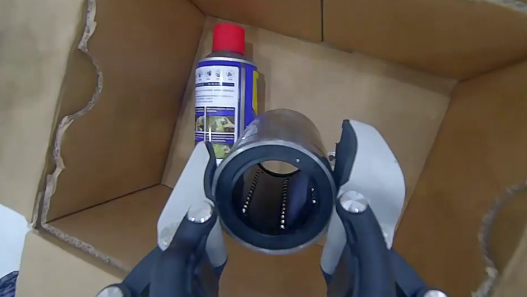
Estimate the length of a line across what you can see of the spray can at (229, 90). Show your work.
True span ≈ 5.8 cm
Opposite edges: (194, 90), (257, 90)
Apparent span = 257 - 194 = 63 px
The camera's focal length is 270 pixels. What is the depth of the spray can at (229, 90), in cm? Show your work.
Distance = focal length × true span / apparent span = 270 × 5.8 / 63 = 24.9 cm
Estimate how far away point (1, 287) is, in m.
0.559
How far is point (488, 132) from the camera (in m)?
0.190
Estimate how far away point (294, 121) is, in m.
0.131
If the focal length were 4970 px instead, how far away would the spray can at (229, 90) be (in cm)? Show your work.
Distance = focal length × true span / apparent span = 4970 × 5.8 / 63 = 457.6 cm
